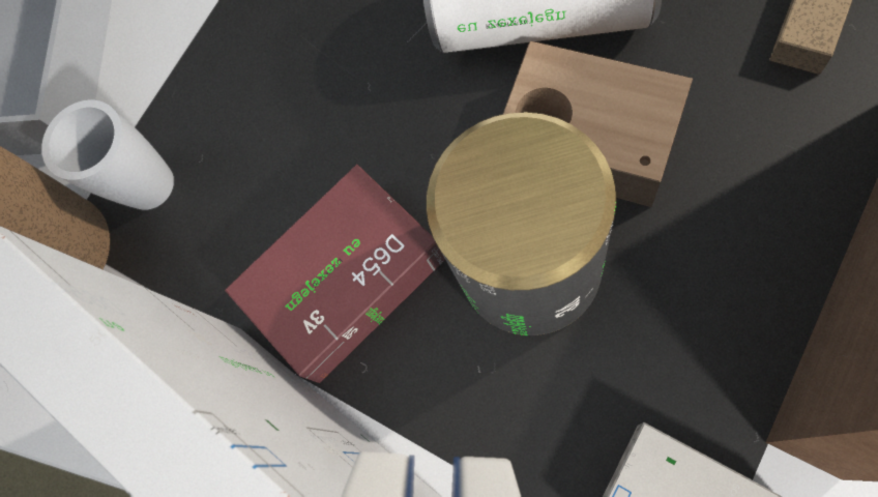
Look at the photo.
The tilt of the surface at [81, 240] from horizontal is 88 degrees.
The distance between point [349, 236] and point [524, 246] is 12.5 centimetres.
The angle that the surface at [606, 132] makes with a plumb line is 90 degrees.
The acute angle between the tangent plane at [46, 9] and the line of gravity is 90 degrees.
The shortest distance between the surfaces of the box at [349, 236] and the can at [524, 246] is 0.8 centimetres.
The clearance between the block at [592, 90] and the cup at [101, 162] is 19.0 centimetres.
